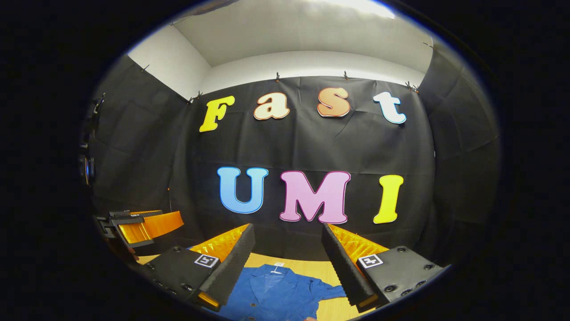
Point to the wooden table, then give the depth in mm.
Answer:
(311, 267), 571 mm

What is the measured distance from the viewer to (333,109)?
0.745m

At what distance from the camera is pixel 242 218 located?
0.756 meters

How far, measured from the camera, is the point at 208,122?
0.911m

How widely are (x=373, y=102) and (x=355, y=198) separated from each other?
0.665m

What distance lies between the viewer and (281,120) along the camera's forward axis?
0.802 m

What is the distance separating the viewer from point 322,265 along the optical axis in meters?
0.592

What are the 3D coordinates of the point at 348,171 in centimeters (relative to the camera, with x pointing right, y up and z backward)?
(31.0, -3.9, -66.9)

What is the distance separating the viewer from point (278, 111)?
0.821m

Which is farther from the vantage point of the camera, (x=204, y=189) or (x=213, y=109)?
(x=213, y=109)

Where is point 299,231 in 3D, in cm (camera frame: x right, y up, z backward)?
(6.7, -40.6, -67.6)

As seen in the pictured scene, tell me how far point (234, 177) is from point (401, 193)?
3.182ft

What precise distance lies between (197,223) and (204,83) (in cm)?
166.5

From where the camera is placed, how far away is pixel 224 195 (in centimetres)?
79.2

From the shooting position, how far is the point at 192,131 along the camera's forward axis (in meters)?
0.952

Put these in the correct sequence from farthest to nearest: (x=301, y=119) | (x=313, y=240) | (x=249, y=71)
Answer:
(x=249, y=71)
(x=301, y=119)
(x=313, y=240)

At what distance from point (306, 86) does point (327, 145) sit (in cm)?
50.3

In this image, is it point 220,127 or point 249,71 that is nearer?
point 220,127
